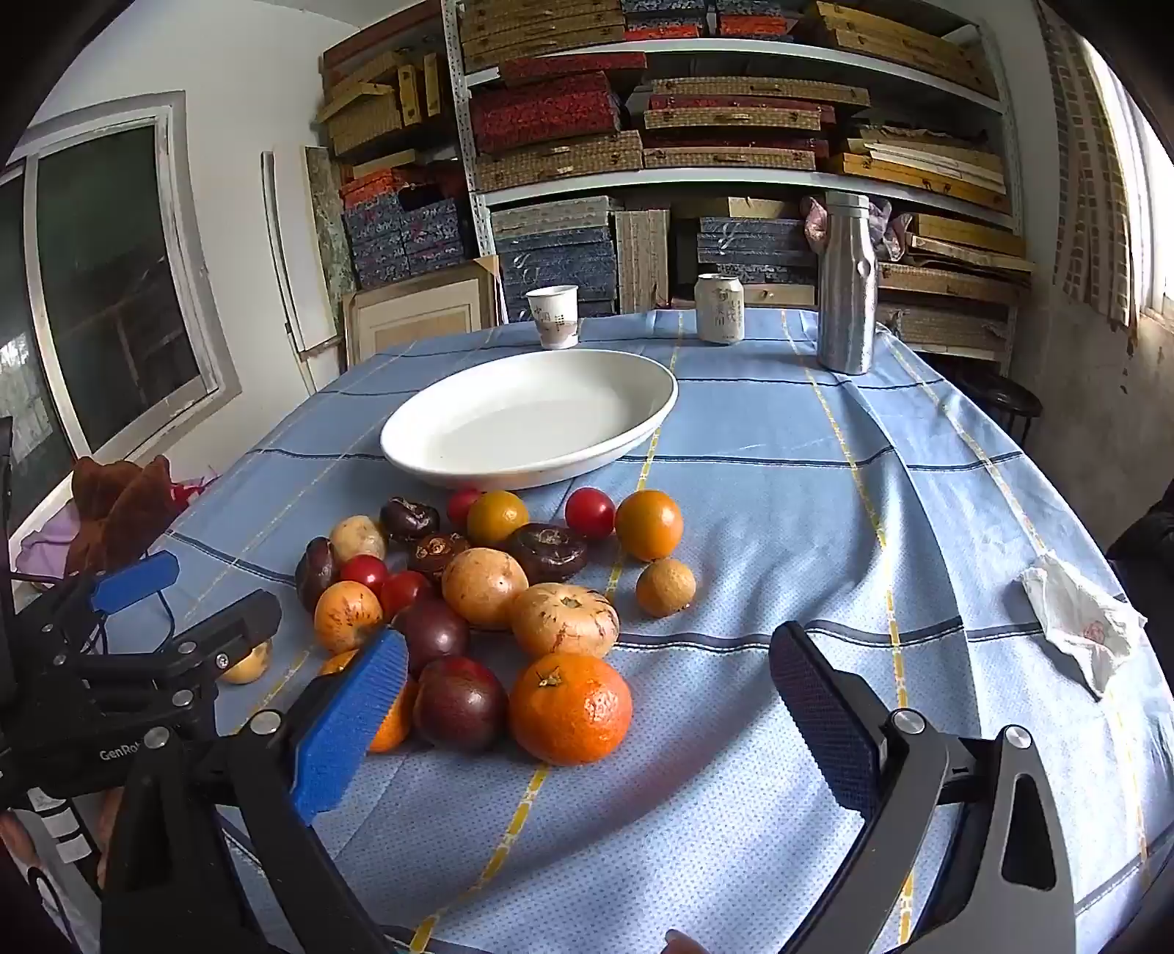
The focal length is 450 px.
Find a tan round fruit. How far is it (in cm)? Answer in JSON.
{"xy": [666, 588], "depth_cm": 20.7}
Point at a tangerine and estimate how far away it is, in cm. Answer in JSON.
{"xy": [569, 704], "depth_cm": 14.3}
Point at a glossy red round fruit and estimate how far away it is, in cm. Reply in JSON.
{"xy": [401, 588], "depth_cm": 21.8}
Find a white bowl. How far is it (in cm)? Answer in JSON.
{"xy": [536, 419], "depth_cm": 40.8}
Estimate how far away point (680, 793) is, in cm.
12.4
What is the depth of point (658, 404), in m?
0.356
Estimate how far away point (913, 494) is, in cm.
24.5
